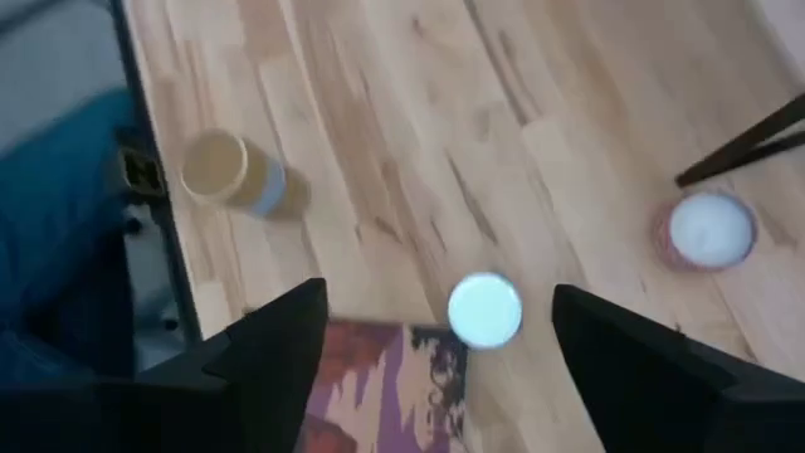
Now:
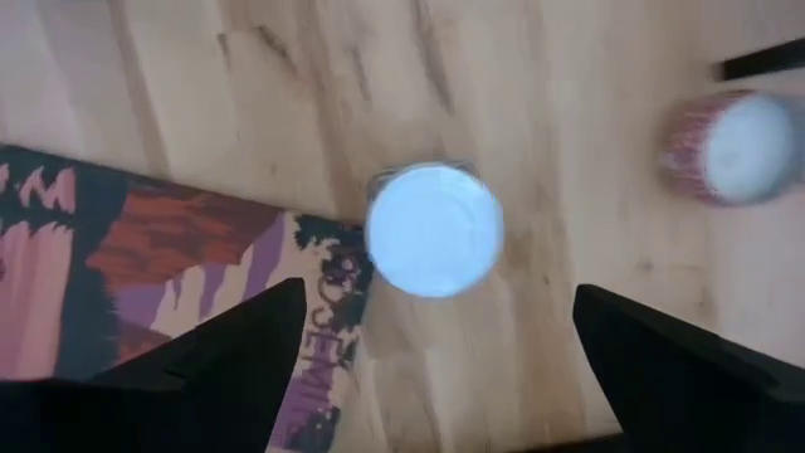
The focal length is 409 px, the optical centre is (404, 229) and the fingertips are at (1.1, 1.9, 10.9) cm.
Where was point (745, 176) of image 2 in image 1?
[719, 249]
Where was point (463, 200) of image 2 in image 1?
[502, 291]
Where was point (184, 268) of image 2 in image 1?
[343, 372]
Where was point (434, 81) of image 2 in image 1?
[483, 230]
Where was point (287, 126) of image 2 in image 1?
[398, 273]
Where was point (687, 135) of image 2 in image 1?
[663, 227]
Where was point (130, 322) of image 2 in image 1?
[311, 415]
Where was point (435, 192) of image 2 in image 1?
[484, 290]
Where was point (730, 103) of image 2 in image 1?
[680, 202]
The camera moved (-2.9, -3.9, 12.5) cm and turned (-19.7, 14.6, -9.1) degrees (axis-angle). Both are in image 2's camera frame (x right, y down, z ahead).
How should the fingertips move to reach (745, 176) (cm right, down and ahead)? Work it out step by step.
In image 1: (719, 249)
Lens distortion: small
Corrected for the turn = (719, 249) rotated by (19.7, -14.6, 9.1) degrees = (587, 149)
Disparity in x = 587 - 745 = -158 px
Pixels from centre = 587 - 404 = 183 px
Depth = (focal length * move right - pixels from centre * move ahead) / disparity = (409 * (-2.9) - 183 * 12.5) / (-158) = (-1186.1 - 2287.5) / (-158) = -3473.6 / (-158) = 22.0 cm
Right of the camera ≈ 18.6 cm
Down from the camera ≈ -2.9 cm
Offset = (right, down, depth) - fingertips = (18.6, -2.9, 22.0) - (1.1, 1.9, 10.9) = (17.5, -4.8, 11.1) cm
Between the fingers? no
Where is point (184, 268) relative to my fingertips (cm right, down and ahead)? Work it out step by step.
In image 1: (343, 372)
Lens distortion: small
Corrected for the turn = (343, 372) rotated by (19.7, -14.6, 9.1) degrees = (224, 211)
Disparity in y = 211 - 268 = -57 px
Pixels from centre = 211 - 229 = -18 px
Depth = (focal length * move down - pixels from centre * move ahead) / disparity = (409 * (-3.9) - (-18) * 12.5) / (-57) = (-1595.1 - (-225)) / (-57) = -1370.1 / (-57) = 24.0 cm
Right of the camera = (x - centre x) * depth / focal length = (184 - 404) * 24.0 / 409 = -12.9 cm
Down from the camera = (y - centre y) * depth / focal length = (268 - 229) * 24.0 / 409 = 2.3 cm
Offset = (right, down, depth) - fingertips = (-12.9, 2.3, 24.0) - (1.1, 1.9, 10.9) = (-14.0, 0.4, 13.1) cm
Between the fingers? no
